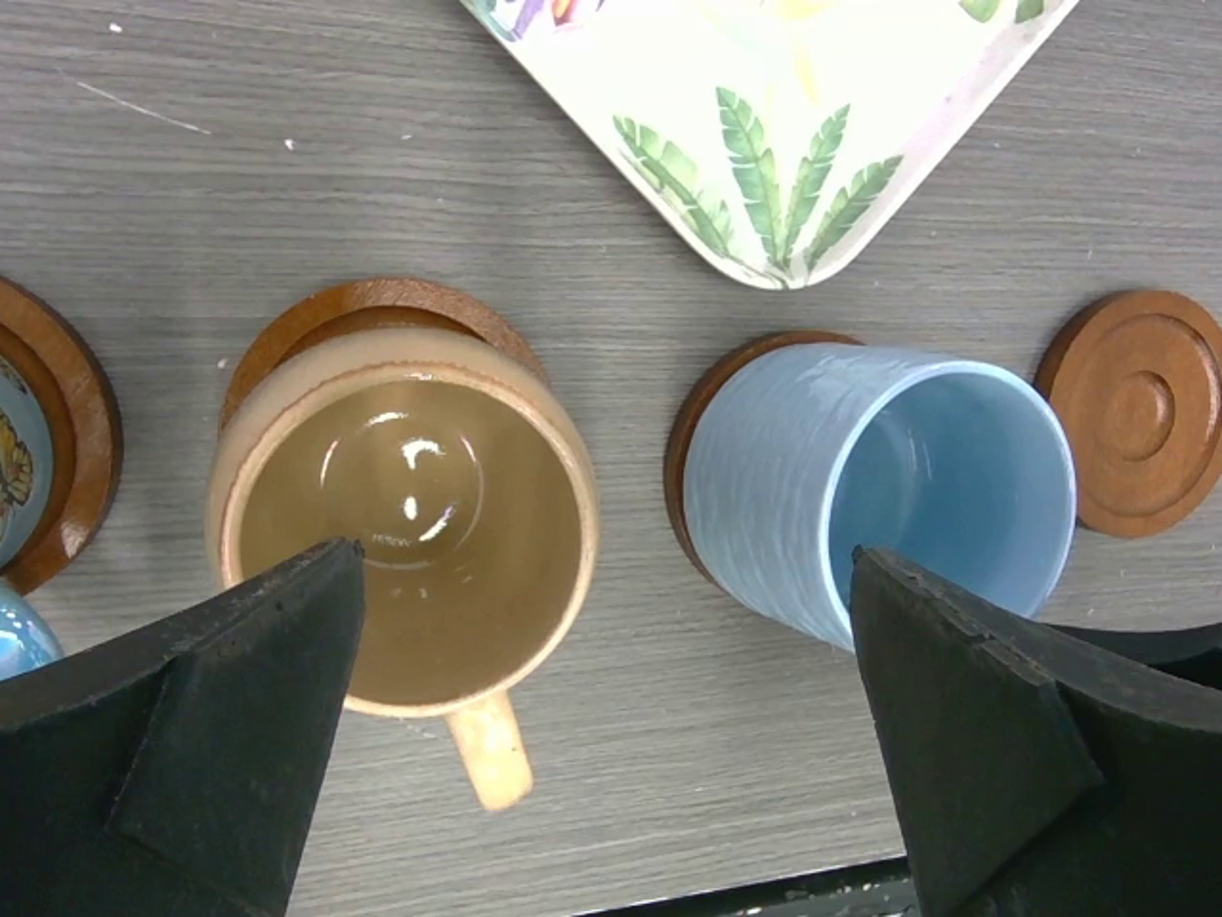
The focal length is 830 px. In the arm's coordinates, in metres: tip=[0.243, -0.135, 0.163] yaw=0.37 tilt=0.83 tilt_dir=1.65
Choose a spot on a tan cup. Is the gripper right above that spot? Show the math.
Tan cup: at (401, 447)
Spot straight below the gripper: (510, 498)
Error right in the image ≈ -0.029 m
Error up in the image ≈ 0.012 m
Image right, in the arm's axes = (cos(yaw), sin(yaw)) = (cos(0.37), sin(0.37)) = (0.932, 0.362)
Image up, in the arm's axes = (-sin(yaw), cos(yaw)) = (-0.362, 0.932)
Move = error right × image right + error up × image up = -0.029 × (0.932, 0.362) + 0.012 × (-0.362, 0.932) = (-0.031, 0.001) m
Goal = tip + move = (0.243, -0.135) + (-0.031, 0.001) = (0.212, -0.134) m
Length of the move = √((-0.031)² + 0.001²) = 0.031 m
Lined up (within 0.02 m)? 0.031 ≥ 0.02, so no
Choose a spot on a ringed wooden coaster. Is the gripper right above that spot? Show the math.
Ringed wooden coaster: at (1138, 367)
Spot straight below the gripper: (510, 498)
Error right in the image ≈ 0.284 m
Error up in the image ≈ 0.042 m
Image right, in the arm's axes = (cos(yaw), sin(yaw)) = (cos(0.37), sin(0.37)) = (0.932, 0.362)
Image up, in the arm's axes = (-sin(yaw), cos(yaw)) = (-0.362, 0.932)
Move = error right × image right + error up × image up = 0.284 × (0.932, 0.362) + 0.042 × (-0.362, 0.932) = (0.249, 0.142) m
Goal = tip + move = (0.243, -0.135) + (0.249, 0.142) = (0.492, 0.007) m
Length of the move = √(0.249² + 0.142²) = 0.287 m
Lined up (within 0.02 m)? 0.287 ≥ 0.02, so no
